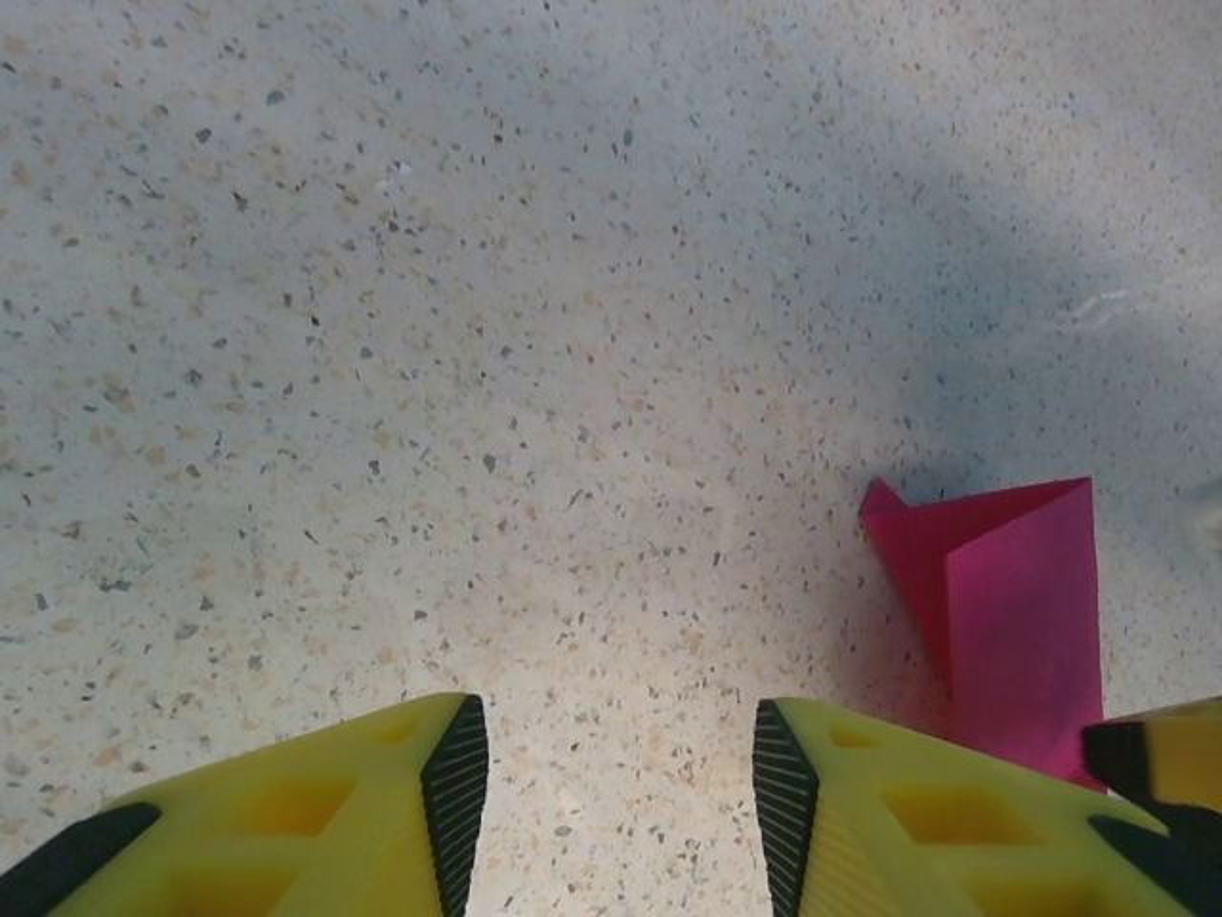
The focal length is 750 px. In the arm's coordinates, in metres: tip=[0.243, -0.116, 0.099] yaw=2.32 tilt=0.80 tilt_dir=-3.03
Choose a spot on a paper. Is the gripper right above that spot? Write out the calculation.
Paper: at (1012, 602)
Going straight down, the gripper lands at: (416, 654)
Offset right in the picture ≈ 0.168 m
Offset up in the picture ≈ 0.009 m
Picture right, in the arm's axes = (cos(yaw), sin(yaw)) = (cos(2.32), sin(2.32)) = (-0.681, 0.732)
Picture up, in the arm's axes = (-sin(yaw), cos(yaw)) = (-0.732, -0.681)
Move = offset right × picture right + offset up × picture up = 0.168 × (-0.681, 0.732) + 0.009 × (-0.732, -0.681) = (-0.121, 0.117) m
Target = tip + move = (0.243, -0.116) + (-0.121, 0.117) = (0.122, 0.001) m
Distance to move = √((-0.121)² + 0.117²) = 0.168 m
Lined up (within 0.02 m)? 0.168 ≥ 0.02, so no
